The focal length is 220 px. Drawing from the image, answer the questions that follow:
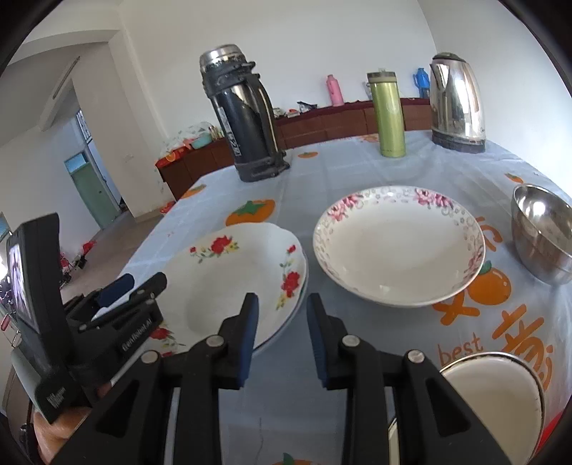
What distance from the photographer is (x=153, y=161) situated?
265.4 cm

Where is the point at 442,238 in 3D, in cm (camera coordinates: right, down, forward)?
(17.4, -0.7, 18.7)

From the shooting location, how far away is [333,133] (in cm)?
187.3

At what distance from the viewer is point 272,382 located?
0.140m

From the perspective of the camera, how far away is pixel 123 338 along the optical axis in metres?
0.099

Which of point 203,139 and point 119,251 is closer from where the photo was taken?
point 203,139

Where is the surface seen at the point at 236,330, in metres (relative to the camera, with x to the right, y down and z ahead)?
(-0.018, 0.035, 0.084)

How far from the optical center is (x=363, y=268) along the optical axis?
0.200 meters

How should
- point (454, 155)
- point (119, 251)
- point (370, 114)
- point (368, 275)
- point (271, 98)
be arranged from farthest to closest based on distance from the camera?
point (119, 251)
point (271, 98)
point (370, 114)
point (454, 155)
point (368, 275)

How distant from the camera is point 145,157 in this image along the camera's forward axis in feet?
8.598

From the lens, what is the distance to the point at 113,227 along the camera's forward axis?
13.420 ft

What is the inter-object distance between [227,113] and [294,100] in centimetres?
209.7

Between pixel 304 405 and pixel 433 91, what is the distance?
630 millimetres

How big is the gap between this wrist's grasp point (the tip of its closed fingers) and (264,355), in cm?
6.2

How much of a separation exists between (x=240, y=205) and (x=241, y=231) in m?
0.161

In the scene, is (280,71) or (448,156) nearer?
(448,156)

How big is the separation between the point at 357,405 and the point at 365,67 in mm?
2646

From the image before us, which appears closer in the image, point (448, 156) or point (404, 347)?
point (404, 347)

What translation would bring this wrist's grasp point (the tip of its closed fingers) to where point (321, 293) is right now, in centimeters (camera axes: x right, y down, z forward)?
(3.7, 0.8, 6.4)

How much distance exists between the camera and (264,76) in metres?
1.865

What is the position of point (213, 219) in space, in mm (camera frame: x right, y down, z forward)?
(-121, -47, 391)

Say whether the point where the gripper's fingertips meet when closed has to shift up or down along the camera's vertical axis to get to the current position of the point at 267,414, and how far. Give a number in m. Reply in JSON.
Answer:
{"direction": "down", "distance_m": 0.083}

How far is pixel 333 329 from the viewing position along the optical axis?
0.085 meters

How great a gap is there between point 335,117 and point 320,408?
2172 mm

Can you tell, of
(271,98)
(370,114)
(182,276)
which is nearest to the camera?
(182,276)

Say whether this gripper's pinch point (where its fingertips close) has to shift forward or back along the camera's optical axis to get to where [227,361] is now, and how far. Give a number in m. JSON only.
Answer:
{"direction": "back", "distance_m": 0.060}

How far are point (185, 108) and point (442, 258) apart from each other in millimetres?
2979
